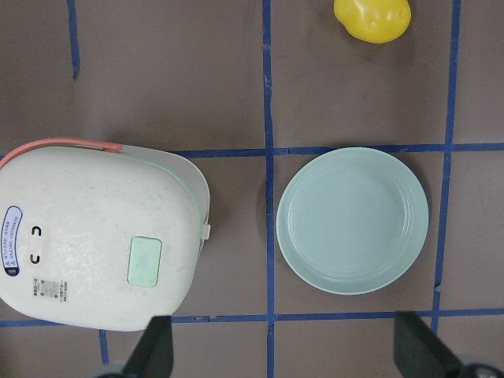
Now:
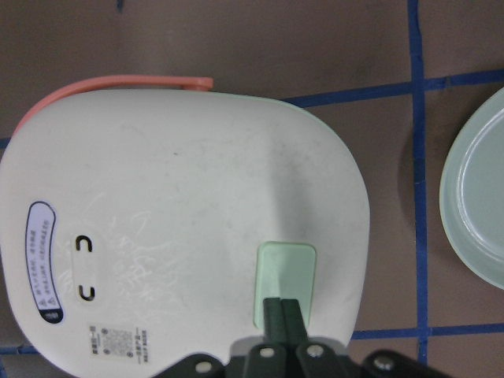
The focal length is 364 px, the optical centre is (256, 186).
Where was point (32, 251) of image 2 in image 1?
[5, 233]
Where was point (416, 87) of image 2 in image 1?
[268, 152]
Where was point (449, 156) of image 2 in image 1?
[283, 198]
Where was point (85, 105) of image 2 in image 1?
[46, 157]
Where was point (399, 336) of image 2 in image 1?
[255, 320]
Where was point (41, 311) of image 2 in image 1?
[5, 268]
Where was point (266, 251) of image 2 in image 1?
[135, 241]
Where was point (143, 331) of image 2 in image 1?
[65, 282]
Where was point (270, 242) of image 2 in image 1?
[138, 236]
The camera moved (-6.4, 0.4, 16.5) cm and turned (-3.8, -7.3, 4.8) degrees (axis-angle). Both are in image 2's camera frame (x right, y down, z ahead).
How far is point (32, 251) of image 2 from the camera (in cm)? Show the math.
Same point in image 1: (5, 233)
Lens distortion: small
With the camera's turn undone = (5, 233) rotated by (3.8, 7.3, -4.8) degrees = (73, 223)
Disparity in x = 73 - 32 = 41 px
Pixels from centre = 73 - 256 = -183 px
Depth = (focal length × move right - pixels from centre × move ahead) / disparity = (364 × (-6.4) - (-183) × 16.5) / 41 = (-2329.6 - (-3019.5)) / 41 = 689.9 / 41 = 16.8 cm
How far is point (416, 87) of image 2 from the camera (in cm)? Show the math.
Same point in image 1: (268, 152)
Lens distortion: small
With the camera's turn undone = (268, 152) rotated by (3.8, 7.3, -4.8) degrees = (311, 124)
Disparity in x = 311 - 416 = -105 px
Pixels from centre = 311 - 256 = 55 px
Depth = (focal length × move right - pixels from centre × move ahead) / disparity = (364 × (-6.4) - 55 × 16.5) / (-105) = (-2329.6 - 907.5) / (-105) = -3237.1 / (-105) = 30.8 cm
